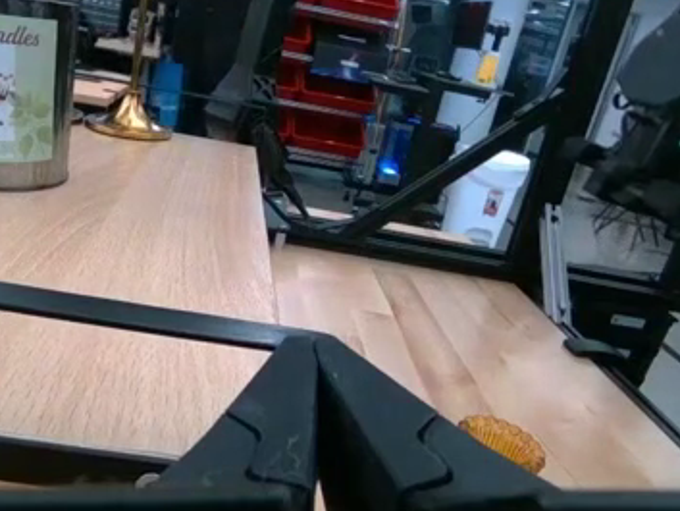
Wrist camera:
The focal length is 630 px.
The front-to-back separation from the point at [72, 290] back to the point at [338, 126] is 4.681 m.
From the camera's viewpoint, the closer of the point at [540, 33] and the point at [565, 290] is the point at [565, 290].
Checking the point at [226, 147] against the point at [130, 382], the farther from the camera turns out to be the point at [226, 147].
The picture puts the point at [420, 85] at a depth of 4.658 m.
